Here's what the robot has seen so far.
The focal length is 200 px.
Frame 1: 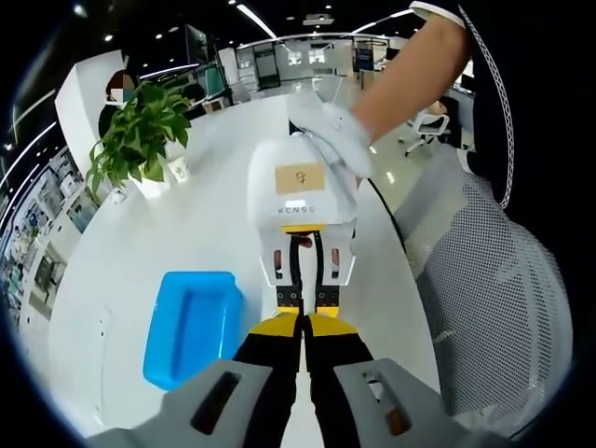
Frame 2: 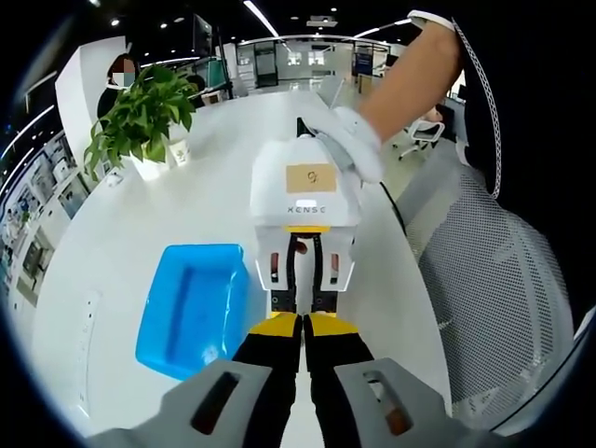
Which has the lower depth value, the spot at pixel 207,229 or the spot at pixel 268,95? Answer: spot at pixel 207,229
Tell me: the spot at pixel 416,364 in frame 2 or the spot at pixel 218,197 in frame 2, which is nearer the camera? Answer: spot at pixel 416,364 in frame 2
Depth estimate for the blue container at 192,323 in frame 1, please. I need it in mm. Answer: 229
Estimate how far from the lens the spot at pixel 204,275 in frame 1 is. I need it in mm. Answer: 230
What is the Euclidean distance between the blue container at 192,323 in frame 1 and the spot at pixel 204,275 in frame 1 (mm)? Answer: 85
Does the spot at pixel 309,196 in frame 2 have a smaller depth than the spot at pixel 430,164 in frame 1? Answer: yes
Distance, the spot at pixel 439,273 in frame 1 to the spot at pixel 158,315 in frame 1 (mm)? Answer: 401
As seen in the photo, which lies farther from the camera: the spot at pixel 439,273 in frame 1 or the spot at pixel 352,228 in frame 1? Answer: spot at pixel 439,273 in frame 1
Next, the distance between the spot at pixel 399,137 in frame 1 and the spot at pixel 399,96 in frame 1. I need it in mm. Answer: 2498
